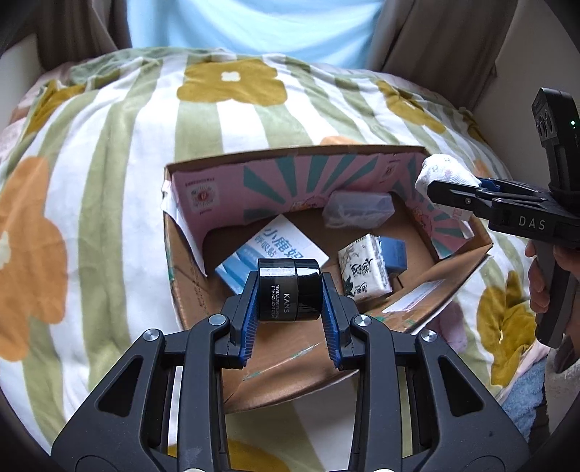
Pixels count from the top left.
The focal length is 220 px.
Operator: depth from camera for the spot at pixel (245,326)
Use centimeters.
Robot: 7.7
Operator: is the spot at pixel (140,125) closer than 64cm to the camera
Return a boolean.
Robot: true
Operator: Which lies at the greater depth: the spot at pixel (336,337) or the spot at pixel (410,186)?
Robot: spot at pixel (410,186)
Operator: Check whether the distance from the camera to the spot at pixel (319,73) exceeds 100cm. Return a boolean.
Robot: false
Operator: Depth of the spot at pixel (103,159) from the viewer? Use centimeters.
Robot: 21.2
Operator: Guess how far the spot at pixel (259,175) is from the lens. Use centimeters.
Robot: 19.5
